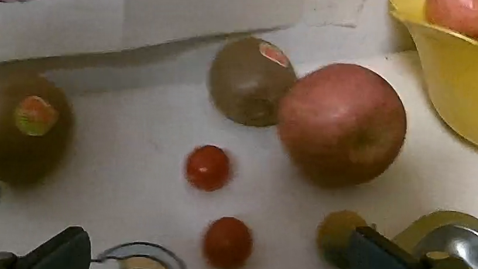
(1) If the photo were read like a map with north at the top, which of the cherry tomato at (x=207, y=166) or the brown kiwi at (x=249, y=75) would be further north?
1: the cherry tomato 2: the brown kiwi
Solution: 2
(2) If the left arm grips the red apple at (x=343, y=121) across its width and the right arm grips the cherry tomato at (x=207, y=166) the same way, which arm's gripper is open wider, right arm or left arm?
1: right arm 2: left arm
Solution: 2
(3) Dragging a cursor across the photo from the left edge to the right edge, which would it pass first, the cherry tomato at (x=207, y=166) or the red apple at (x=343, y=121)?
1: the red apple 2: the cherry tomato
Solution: 2
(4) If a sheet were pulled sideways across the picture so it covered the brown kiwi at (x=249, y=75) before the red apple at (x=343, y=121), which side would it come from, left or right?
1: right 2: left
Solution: 2
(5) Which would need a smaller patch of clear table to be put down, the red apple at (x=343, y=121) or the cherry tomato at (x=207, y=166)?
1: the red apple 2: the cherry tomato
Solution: 2
